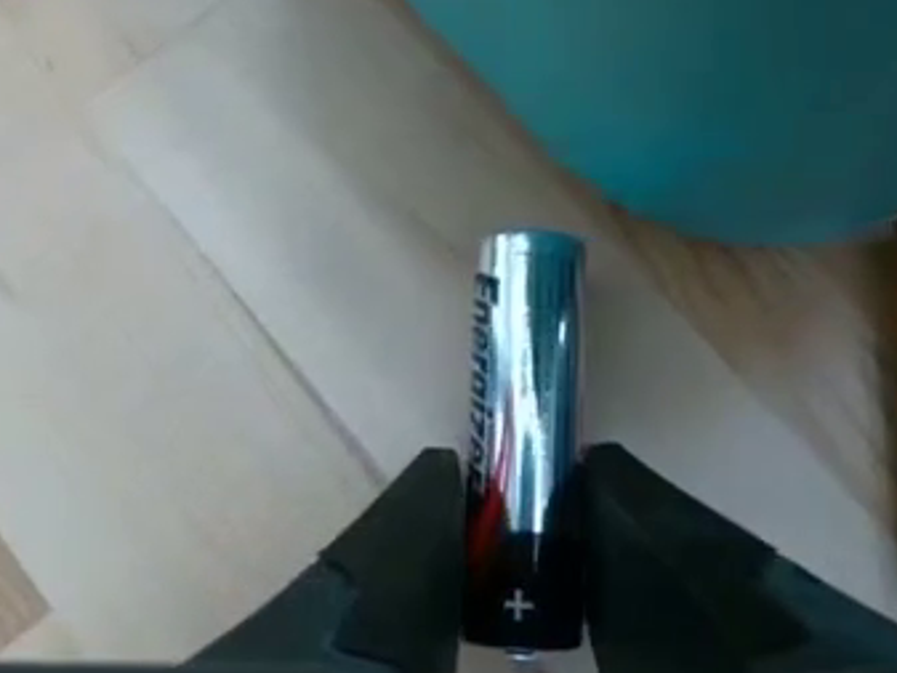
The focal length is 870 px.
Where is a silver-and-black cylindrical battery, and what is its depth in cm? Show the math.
Position in the image: (523, 445)
Endpoints: (522, 655), (525, 232)
Apparent span = √((525 − 522)² + (655 − 232)²) = 423 px
Physical span ≈ 4.4 cm
Distance from the camera = focal length × physical span / apparent span = 870 × 4.4 / 423 = 9.0 cm
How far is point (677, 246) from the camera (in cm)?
10.3
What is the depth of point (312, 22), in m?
0.110
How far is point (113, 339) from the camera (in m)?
0.103
